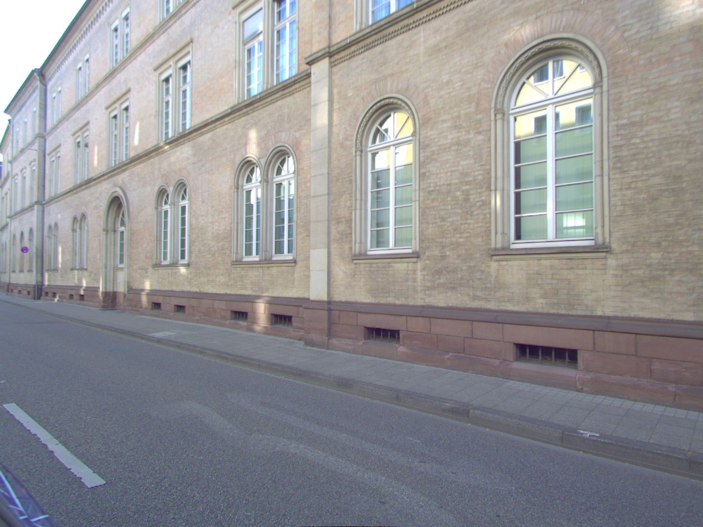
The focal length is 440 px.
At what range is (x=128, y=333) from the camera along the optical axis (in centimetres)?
1175

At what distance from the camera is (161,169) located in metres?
15.5

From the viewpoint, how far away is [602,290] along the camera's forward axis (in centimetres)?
548

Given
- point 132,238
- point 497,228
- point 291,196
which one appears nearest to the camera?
point 497,228

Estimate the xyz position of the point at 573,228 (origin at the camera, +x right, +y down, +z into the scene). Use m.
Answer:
(3.21, -0.50, 6.34)

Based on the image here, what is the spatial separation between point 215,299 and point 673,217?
416 inches

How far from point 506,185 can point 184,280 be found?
10882 mm

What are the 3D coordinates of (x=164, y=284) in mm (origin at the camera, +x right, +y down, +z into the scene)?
(-6429, 717, 15049)

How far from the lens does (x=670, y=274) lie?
16.3 ft

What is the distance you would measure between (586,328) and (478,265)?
5.58ft

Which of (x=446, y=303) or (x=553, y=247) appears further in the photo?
(x=446, y=303)

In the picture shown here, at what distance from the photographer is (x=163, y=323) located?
1372 centimetres

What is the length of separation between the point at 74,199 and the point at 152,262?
1085cm

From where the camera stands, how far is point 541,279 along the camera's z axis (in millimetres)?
5986

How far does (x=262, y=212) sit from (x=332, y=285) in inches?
132

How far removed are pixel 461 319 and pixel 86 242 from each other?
67.8 feet

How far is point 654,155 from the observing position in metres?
5.12

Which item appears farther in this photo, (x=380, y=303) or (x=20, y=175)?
(x=20, y=175)

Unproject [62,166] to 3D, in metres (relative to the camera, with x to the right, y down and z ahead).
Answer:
(-16.37, -5.34, 24.85)

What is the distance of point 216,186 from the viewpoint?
12.7m

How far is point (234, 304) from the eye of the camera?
38.6 ft

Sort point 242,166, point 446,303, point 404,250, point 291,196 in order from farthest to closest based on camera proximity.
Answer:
point 242,166 → point 291,196 → point 404,250 → point 446,303

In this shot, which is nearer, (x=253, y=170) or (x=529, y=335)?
(x=529, y=335)
